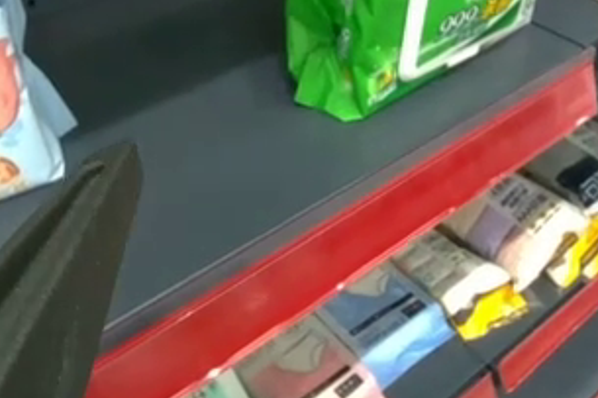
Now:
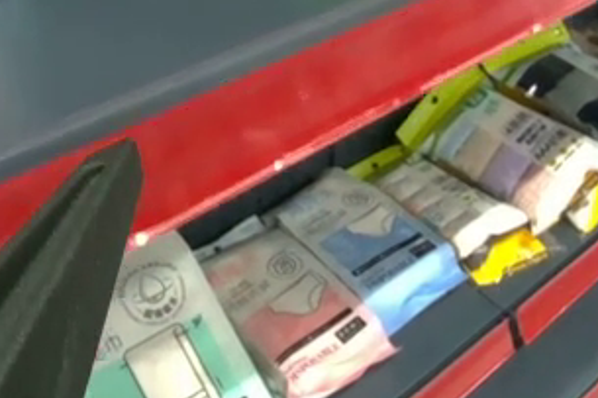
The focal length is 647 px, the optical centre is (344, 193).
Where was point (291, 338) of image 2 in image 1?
[295, 394]
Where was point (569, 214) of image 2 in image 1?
[548, 271]
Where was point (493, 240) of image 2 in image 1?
[478, 297]
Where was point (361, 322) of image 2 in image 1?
[358, 379]
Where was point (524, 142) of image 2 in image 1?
[507, 205]
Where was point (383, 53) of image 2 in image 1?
[375, 221]
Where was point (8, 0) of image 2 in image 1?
[69, 163]
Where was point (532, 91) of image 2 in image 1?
hidden
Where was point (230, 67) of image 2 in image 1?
[255, 251]
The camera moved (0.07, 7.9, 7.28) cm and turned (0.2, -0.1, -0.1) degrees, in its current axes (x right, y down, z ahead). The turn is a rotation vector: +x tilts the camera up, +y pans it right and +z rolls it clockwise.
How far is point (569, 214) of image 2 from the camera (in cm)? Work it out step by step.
In image 1: (548, 271)
Lens distortion: small
Without the rotation = (548, 271) rotated by (-0.2, 0.1, 0.1) degrees = (549, 274)
Disparity in y = 274 - 214 = 60 px
Pixels from centre = 274 - 193 = 81 px
Depth = (focal length * move down - pixels from centre * move ahead) / disparity = (647 * 7.9 - 81 * 7.28) / 60 = (5111.3 - 589.68) / 60 = 4521.62 / 60 = 75.4 cm
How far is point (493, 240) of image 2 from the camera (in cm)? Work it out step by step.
In image 1: (478, 297)
Lens distortion: small
Without the rotation = (478, 297) rotated by (-0.2, 0.1, 0.1) degrees = (479, 300)
Disparity in y = 300 - 240 = 60 px
Pixels from centre = 300 - 193 = 107 px
Depth = (focal length * move down - pixels from centre * move ahead) / disparity = (647 * 7.9 - 107 * 7.28) / 60 = (5111.3 - 778.96) / 60 = 4332.34 / 60 = 72.2 cm
